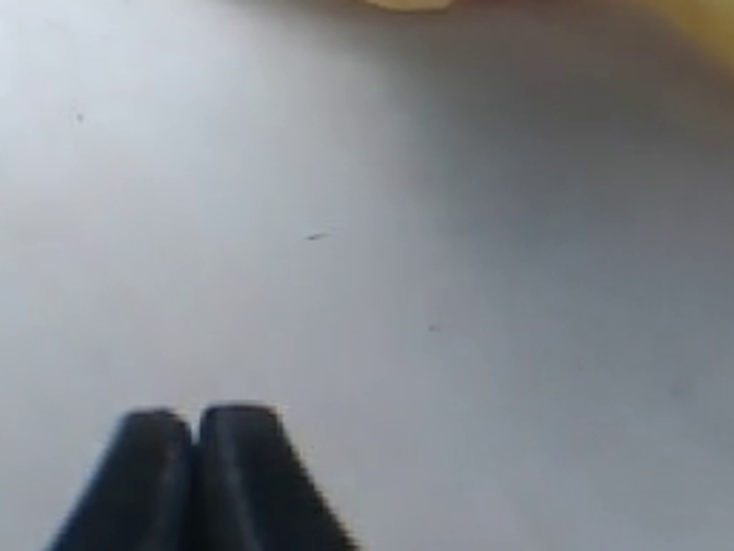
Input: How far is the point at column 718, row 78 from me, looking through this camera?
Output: 38.4cm.
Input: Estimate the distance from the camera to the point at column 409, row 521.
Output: Its depth is about 36.4cm.
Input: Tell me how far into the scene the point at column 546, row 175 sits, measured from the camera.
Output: The point at column 546, row 175 sits about 38.2cm away.
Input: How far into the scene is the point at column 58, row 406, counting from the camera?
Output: Roughly 37.9cm from the viewpoint.
